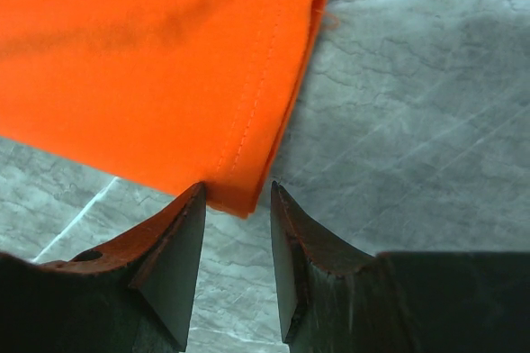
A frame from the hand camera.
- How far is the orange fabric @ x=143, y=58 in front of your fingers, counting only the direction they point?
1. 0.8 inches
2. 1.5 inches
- 2
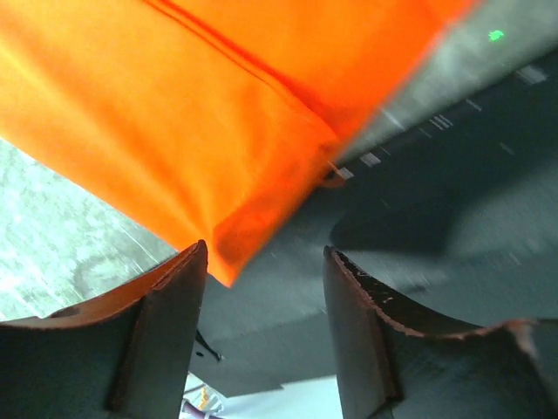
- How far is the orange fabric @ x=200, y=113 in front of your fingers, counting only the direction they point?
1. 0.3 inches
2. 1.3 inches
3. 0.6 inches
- 2
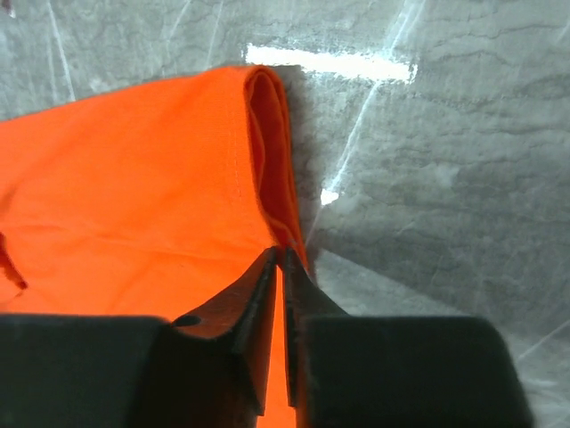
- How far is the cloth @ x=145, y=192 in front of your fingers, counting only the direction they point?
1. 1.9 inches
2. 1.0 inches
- 1
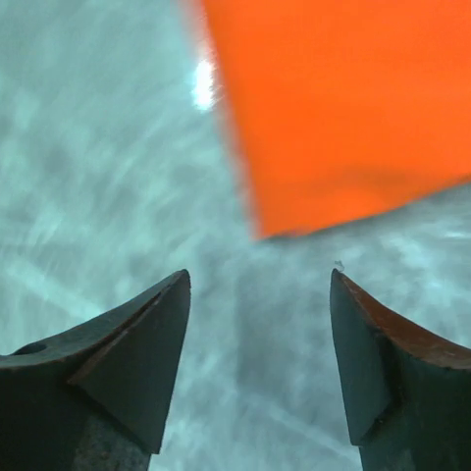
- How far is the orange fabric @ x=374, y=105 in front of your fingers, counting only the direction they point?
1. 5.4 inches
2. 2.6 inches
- 2
